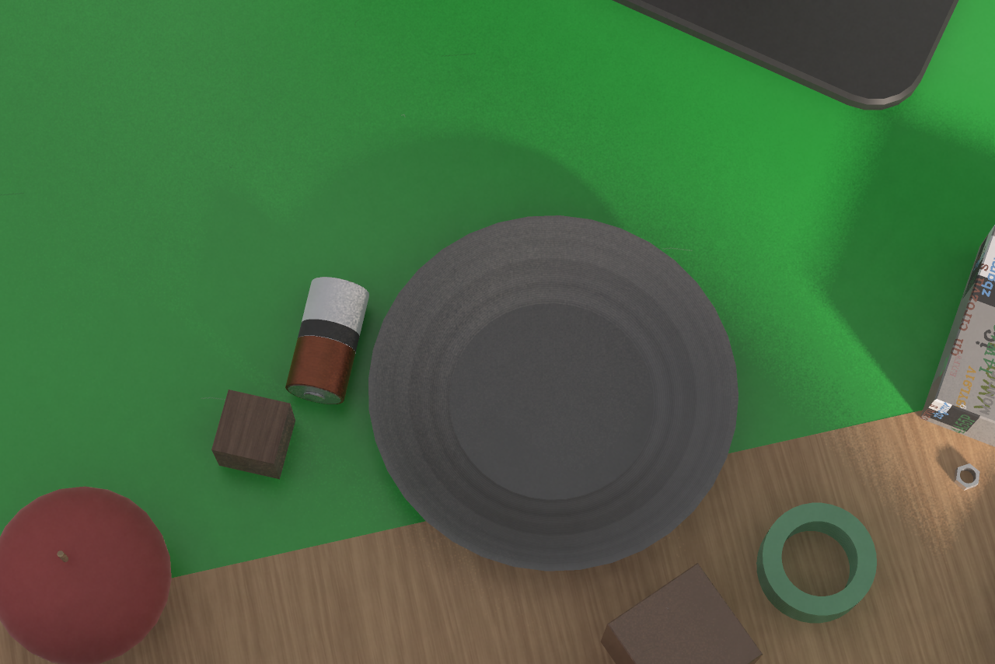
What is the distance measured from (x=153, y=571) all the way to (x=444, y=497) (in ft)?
0.416

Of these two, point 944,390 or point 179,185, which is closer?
point 944,390

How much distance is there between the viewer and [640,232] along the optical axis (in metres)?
0.908

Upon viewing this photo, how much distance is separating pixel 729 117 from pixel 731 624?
246 mm

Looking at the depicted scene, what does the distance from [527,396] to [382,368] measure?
6.6cm

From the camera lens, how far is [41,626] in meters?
0.792

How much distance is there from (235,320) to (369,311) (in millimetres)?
60

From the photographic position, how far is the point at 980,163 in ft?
3.020

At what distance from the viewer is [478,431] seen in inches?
34.40

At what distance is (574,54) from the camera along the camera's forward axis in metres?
0.935

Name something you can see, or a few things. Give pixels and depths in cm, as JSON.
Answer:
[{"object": "plate", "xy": [553, 393], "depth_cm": 88.0}]

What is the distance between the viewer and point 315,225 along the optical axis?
90.7 cm

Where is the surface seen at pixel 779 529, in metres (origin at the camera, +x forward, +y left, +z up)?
(0.847, -0.119, -0.083)

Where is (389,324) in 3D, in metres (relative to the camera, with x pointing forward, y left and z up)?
(0.869, 0.047, 0.003)

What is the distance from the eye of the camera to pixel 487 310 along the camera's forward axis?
34.98 inches

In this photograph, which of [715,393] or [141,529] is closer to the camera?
[141,529]

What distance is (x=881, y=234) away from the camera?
0.909 meters
